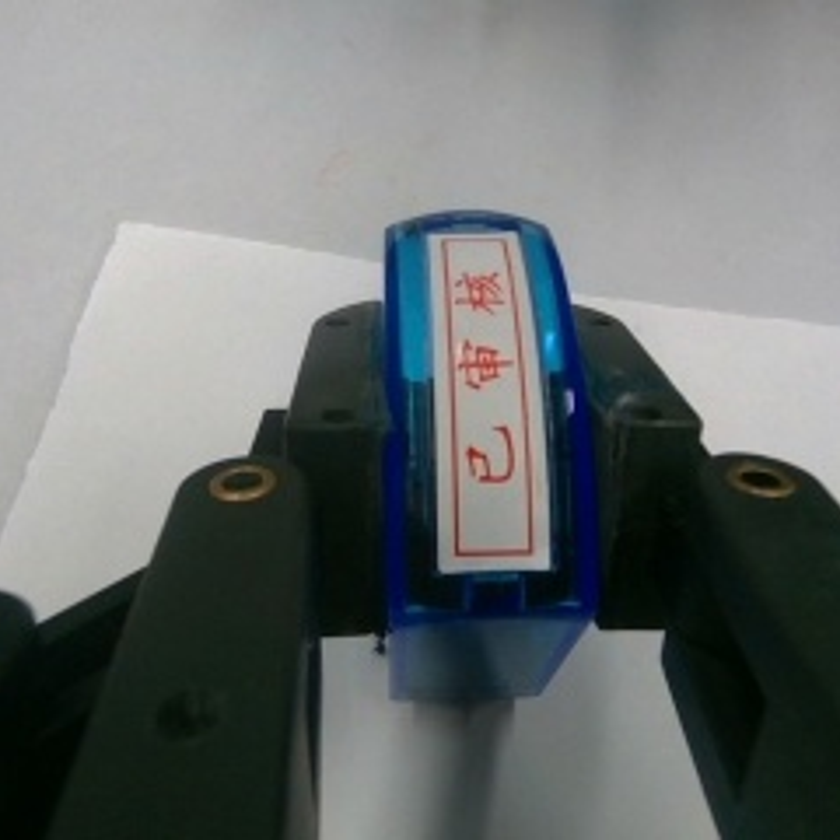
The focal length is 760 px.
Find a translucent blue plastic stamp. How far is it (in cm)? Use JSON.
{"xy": [491, 516], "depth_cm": 8.4}
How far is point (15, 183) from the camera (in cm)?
15.5
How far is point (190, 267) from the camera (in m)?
0.15
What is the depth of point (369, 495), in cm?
8.3
